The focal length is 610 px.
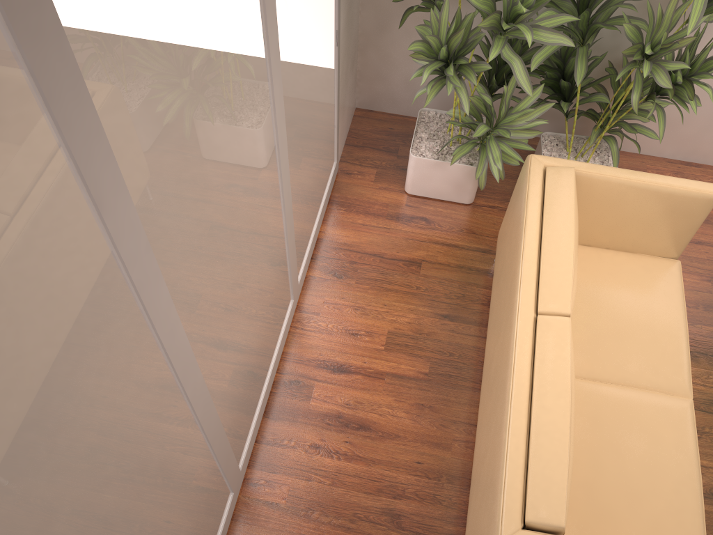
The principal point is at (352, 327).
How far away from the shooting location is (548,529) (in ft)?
6.34

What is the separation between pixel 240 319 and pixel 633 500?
1.65m

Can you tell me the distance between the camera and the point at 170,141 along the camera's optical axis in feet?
4.50

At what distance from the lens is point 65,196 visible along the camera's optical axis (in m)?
1.01

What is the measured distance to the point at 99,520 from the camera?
1.38 meters

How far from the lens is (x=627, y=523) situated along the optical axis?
2.33 meters

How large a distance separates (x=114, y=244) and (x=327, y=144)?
229 centimetres

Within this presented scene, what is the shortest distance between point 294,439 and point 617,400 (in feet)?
4.73

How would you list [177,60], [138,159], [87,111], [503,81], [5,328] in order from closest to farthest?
1. [5,328]
2. [87,111]
3. [138,159]
4. [177,60]
5. [503,81]

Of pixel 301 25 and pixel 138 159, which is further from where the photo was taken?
pixel 301 25

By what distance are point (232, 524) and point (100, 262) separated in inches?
71.4

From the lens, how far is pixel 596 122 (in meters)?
3.84

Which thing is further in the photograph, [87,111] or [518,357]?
[518,357]

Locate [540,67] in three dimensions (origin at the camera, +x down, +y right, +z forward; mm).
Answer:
(-1353, 983, 3200)

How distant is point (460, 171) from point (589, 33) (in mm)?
928

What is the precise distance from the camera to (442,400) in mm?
3026

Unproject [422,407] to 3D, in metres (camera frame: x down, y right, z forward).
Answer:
(0.39, 0.34, 3.00)

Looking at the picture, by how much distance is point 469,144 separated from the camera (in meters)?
3.34

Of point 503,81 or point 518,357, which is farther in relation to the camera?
point 503,81

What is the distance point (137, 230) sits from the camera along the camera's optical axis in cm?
128

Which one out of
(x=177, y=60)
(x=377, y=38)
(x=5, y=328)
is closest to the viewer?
(x=5, y=328)

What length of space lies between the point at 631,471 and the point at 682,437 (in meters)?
0.28

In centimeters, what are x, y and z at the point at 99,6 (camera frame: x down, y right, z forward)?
(-53, -41, 101)
